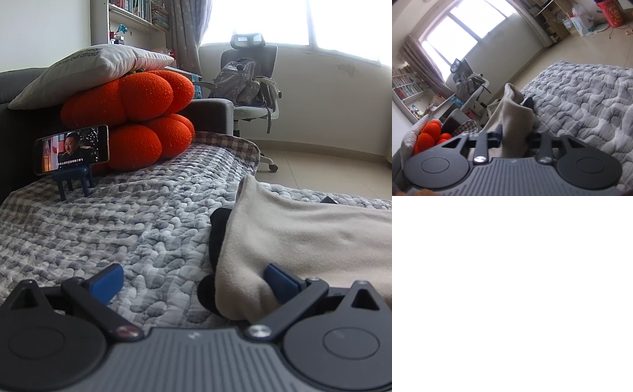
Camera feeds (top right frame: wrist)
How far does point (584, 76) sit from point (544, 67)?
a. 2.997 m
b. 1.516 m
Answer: b. 1.516 m
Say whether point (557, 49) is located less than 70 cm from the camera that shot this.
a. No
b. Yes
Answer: a. No
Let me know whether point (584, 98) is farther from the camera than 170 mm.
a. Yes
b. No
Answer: b. No
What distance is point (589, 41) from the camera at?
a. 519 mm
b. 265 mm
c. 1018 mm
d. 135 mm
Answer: c. 1018 mm
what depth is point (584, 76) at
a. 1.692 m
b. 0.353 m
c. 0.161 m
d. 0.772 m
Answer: c. 0.161 m
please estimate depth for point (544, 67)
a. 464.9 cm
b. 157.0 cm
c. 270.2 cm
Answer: b. 157.0 cm
